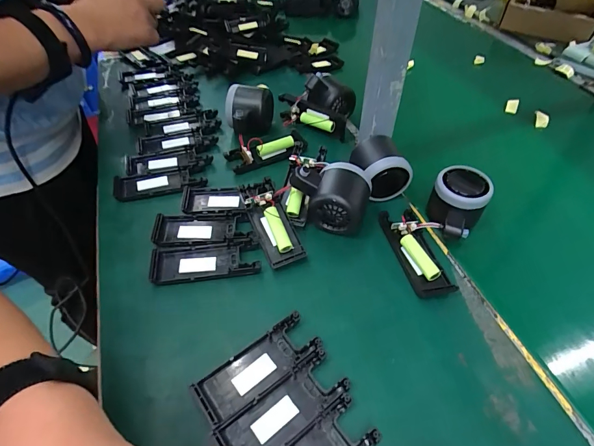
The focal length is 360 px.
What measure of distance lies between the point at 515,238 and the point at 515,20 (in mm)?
459

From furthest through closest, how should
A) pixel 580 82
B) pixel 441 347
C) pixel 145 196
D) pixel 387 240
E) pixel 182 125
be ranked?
pixel 580 82, pixel 182 125, pixel 145 196, pixel 387 240, pixel 441 347

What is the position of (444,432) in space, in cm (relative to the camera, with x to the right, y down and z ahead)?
(11.0, 15.5, 27.0)

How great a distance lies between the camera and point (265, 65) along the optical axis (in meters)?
0.647

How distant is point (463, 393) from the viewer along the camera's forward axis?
286 millimetres

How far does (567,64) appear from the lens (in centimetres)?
66.1

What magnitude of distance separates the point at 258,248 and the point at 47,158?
37.8cm

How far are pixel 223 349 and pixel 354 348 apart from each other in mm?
111

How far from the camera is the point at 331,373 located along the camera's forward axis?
300 mm

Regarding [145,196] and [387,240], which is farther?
[145,196]

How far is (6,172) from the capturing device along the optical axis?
1.478ft

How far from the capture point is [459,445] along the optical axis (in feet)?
0.867

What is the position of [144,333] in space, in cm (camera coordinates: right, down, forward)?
(-13.2, 9.6, 31.7)

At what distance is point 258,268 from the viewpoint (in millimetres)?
351

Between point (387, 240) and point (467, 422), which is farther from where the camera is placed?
point (387, 240)

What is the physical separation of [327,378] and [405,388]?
6.3 centimetres

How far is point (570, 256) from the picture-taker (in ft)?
2.602

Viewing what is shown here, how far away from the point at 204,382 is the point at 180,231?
0.159 meters

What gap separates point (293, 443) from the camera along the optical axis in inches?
10.31

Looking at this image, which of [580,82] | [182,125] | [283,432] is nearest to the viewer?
[283,432]

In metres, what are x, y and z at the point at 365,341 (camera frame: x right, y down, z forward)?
(0.060, 0.102, 0.317)

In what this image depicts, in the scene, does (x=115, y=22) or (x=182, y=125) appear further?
(x=182, y=125)

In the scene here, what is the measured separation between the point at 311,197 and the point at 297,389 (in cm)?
17.9
